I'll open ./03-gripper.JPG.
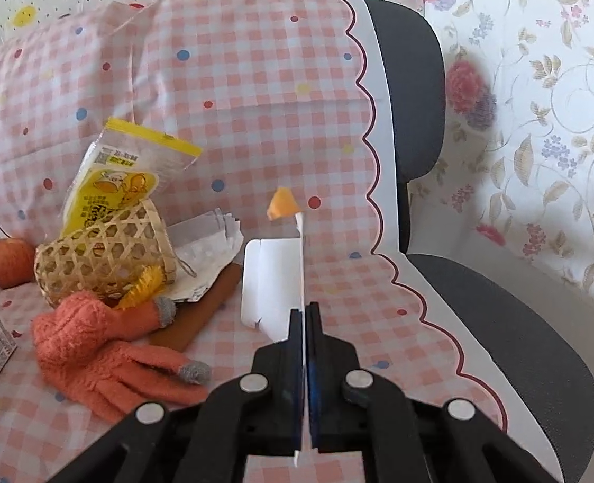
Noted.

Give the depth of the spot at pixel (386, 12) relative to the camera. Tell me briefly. 13.8 inches or so.
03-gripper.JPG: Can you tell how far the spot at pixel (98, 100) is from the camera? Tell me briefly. Somewhere near 11.6 inches.
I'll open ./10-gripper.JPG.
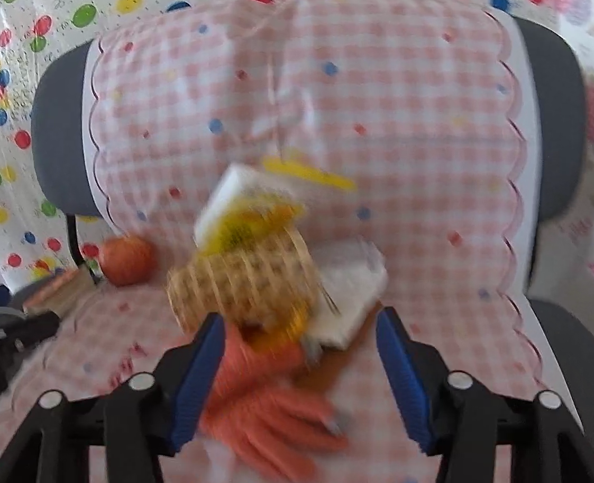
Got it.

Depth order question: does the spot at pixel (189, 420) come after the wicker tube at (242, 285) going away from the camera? no
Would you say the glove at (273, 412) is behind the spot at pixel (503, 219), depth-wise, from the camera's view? no
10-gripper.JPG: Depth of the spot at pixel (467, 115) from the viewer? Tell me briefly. Approximately 11.9 inches.
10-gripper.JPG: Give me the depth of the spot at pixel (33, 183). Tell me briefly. 21.2 inches or so.
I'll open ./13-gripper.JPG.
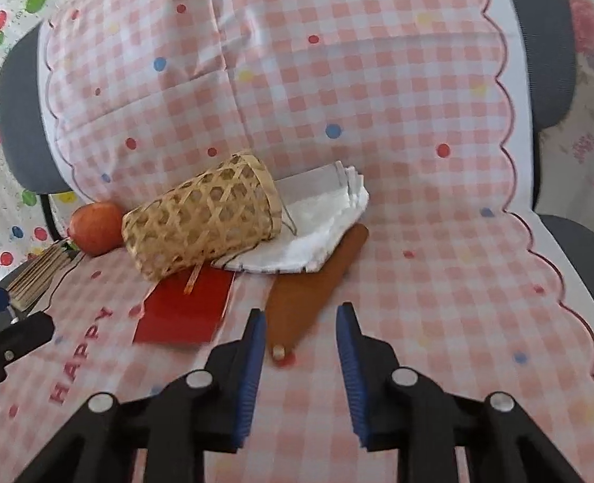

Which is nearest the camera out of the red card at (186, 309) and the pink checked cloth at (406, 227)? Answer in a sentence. The nearer one is the red card.
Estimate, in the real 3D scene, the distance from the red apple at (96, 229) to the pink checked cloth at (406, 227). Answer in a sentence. It's about 14.5 inches.
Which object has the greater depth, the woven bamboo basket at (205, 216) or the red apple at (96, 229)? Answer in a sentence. The red apple is further away.
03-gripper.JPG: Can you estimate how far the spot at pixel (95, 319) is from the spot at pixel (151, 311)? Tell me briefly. Around 2.0 inches, point to point.
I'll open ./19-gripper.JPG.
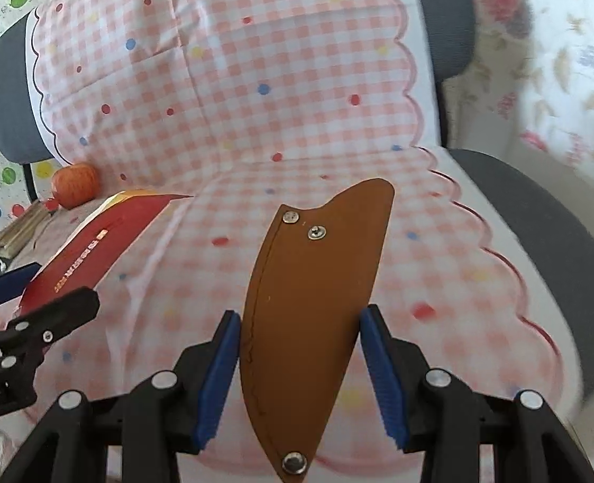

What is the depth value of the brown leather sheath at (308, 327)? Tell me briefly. 4.7 inches.
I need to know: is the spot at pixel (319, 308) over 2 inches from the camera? yes
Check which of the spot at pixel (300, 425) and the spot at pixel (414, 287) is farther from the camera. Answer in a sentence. The spot at pixel (414, 287) is further away.
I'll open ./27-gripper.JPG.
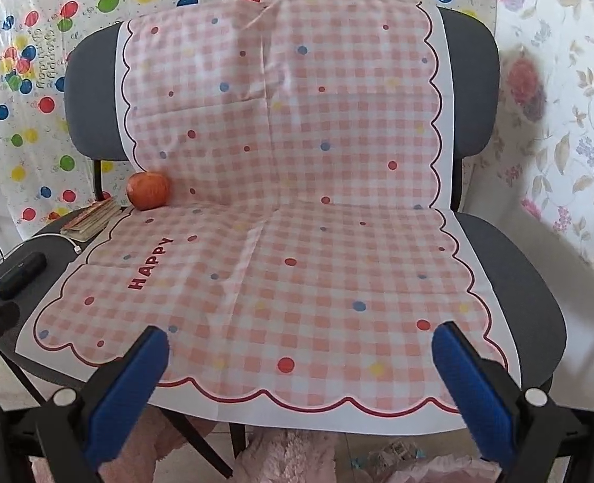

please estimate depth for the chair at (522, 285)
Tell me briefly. 13.6 inches, roughly.
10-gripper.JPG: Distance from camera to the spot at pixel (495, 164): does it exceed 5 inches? yes
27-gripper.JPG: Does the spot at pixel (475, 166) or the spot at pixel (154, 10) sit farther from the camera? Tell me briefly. The spot at pixel (475, 166), by depth.
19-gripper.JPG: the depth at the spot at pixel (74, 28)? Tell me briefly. 12.2 inches.
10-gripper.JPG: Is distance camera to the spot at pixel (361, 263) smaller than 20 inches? yes
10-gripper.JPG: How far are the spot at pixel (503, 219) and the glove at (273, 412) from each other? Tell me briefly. Around 12.8 inches, point to point.
